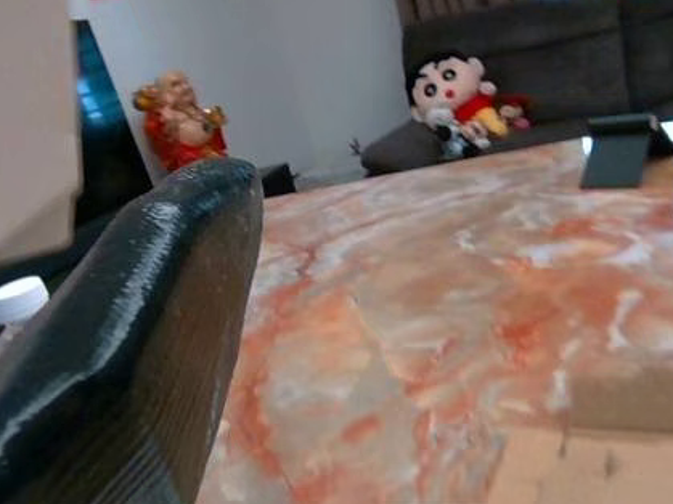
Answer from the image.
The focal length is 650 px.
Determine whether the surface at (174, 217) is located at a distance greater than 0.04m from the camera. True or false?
True.
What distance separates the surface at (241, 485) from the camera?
Approximately 38.7cm.
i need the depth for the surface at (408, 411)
Approximately 40.4cm.
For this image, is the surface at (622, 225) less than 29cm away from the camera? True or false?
False.
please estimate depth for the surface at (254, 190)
9.3cm, roughly.
